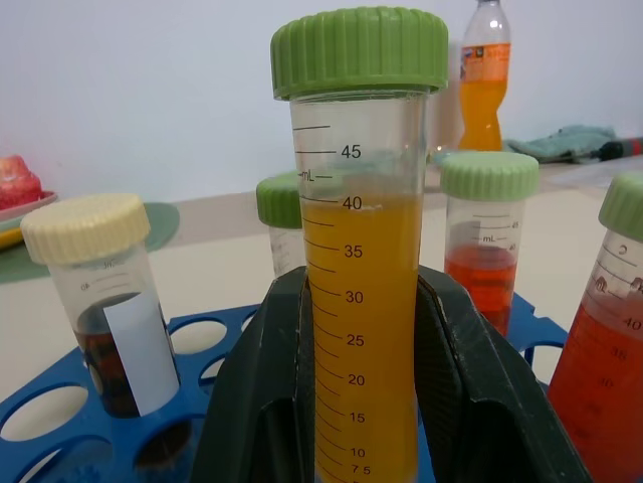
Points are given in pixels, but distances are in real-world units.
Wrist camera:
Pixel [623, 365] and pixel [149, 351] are 143 mm apart.
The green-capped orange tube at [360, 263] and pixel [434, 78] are 36 mm apart.
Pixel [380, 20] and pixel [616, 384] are 104 mm apart.
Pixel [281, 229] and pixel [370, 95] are 70 mm apart.
